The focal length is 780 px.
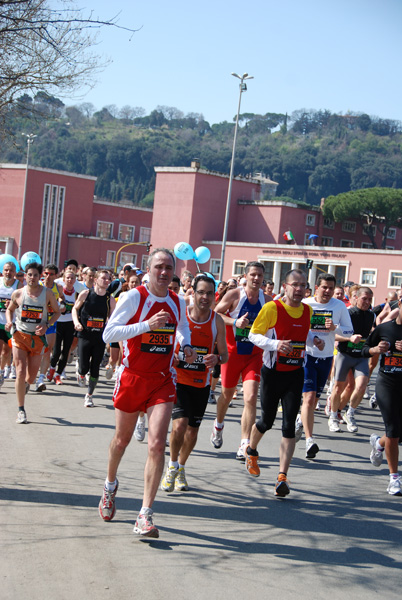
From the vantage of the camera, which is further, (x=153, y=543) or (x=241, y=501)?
(x=241, y=501)

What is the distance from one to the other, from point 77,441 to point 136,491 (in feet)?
7.35

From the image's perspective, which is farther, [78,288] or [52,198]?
[52,198]

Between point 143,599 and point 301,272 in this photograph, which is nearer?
point 143,599

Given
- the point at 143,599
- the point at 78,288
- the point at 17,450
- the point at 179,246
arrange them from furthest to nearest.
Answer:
the point at 179,246
the point at 78,288
the point at 17,450
the point at 143,599

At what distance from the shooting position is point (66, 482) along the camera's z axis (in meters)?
6.82

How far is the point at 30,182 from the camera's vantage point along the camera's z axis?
249 feet

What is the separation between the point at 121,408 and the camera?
19.0ft

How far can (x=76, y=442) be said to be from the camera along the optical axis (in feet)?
28.8

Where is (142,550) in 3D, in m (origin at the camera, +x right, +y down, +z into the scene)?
(-0.39, 1.66, 5.16)

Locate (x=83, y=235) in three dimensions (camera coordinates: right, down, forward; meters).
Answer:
(-11.92, -6.54, 79.00)

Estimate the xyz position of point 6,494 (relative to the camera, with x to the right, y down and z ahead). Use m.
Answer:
(-1.58, 1.58, 6.34)

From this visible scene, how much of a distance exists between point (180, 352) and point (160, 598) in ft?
9.38

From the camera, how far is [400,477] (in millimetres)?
7891

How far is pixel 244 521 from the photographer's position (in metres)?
6.12

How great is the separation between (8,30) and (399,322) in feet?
17.3

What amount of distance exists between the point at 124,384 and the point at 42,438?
3.40m

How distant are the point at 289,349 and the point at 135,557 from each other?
2.64 meters

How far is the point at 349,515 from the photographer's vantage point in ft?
21.7

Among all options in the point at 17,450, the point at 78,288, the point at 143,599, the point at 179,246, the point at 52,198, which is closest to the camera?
the point at 143,599

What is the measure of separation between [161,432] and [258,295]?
3.67 metres

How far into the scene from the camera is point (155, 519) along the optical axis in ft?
19.6

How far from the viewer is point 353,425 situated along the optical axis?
1180 cm
